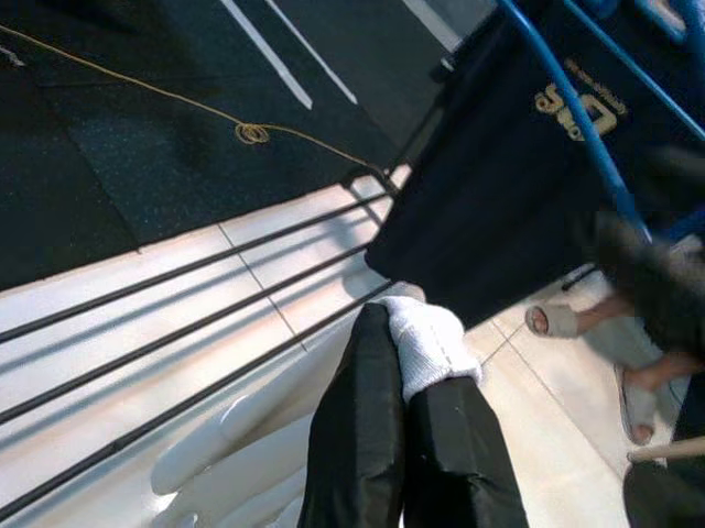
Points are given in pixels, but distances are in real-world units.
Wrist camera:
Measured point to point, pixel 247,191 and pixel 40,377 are 57.1 cm apart.
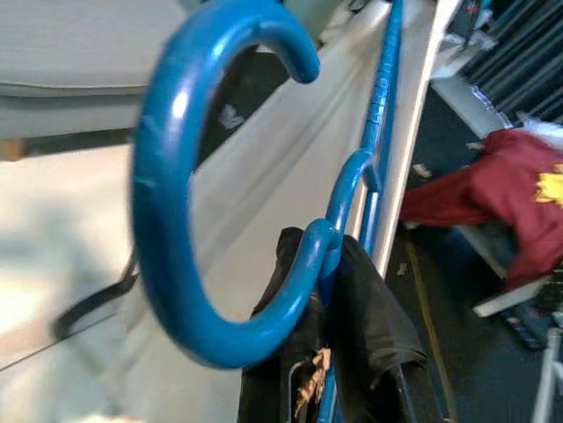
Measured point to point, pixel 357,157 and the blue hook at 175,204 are 6.2 cm apart.
